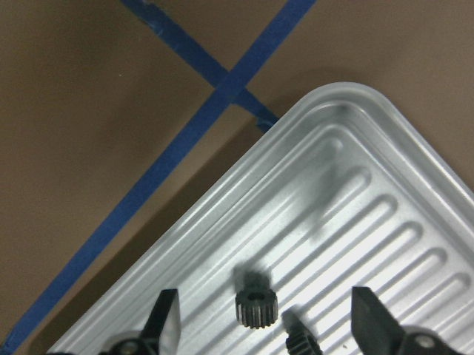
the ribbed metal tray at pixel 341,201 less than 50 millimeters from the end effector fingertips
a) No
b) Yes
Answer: a
